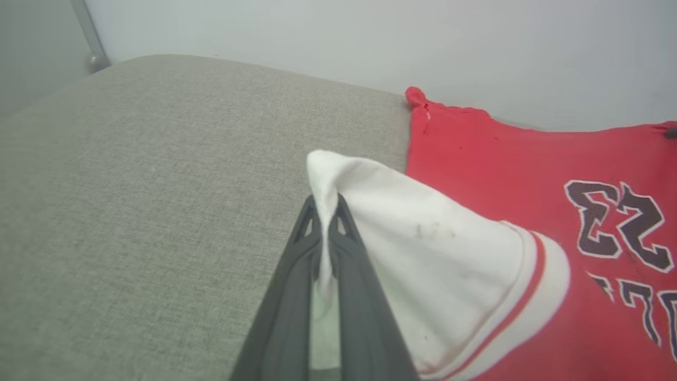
What's the camera's distance to the pale wall located at (370, 42)? A rough figure will do. Spell it out. fifty centimetres
What's the camera's distance to the surface at (602, 45)? A rough figure will do. Spell it out. forty-five centimetres
What's the camera's distance to the surface at (140, 281)? A rough figure will do. Spell it out. fourteen centimetres
What's the camera's distance to the surface at (257, 61)? A rough figure will do. Spell it out. fifty-five centimetres
